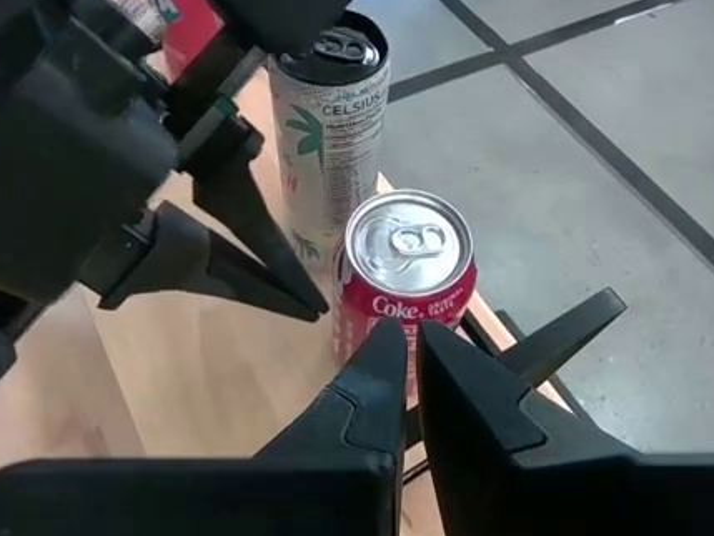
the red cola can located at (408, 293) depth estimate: 214 mm
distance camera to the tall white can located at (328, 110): 236 mm
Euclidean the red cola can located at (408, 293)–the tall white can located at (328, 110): 89 mm
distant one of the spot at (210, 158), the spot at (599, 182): the spot at (599, 182)
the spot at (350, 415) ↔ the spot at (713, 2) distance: 2579 mm
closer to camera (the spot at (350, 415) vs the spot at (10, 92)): the spot at (350, 415)
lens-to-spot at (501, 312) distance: 1315 mm
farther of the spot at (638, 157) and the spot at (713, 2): the spot at (713, 2)
